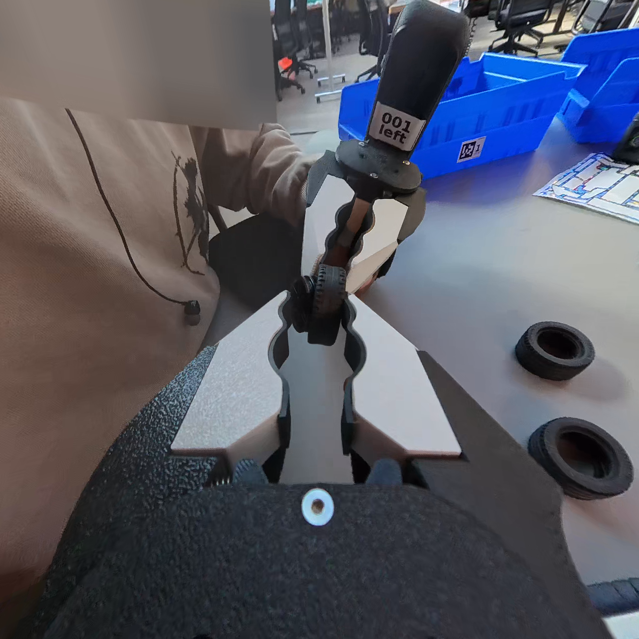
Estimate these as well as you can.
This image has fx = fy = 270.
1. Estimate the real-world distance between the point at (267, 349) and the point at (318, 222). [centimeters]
11.2 centimeters
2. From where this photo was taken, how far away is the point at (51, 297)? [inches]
6.1 inches
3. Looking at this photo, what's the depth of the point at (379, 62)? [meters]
2.452 meters
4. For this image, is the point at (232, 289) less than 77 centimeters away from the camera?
yep
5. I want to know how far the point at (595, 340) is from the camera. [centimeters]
22.3 centimeters
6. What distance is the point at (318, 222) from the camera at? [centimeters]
17.5 centimeters
